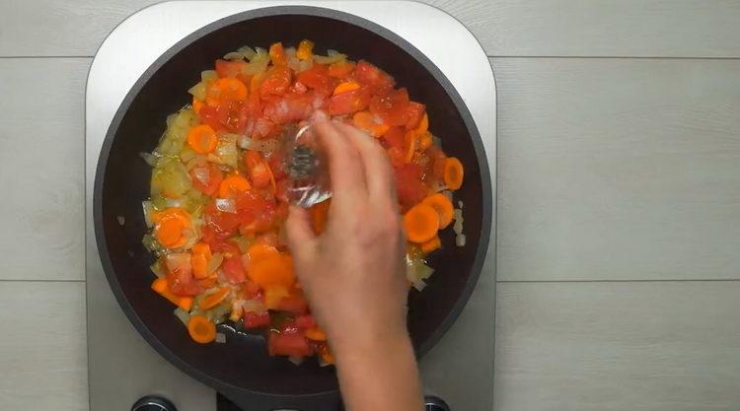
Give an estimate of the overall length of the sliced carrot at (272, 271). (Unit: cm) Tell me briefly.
Somewhere around 3.1 centimeters.
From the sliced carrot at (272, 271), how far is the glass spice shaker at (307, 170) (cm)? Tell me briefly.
They're about 8.1 centimeters apart.
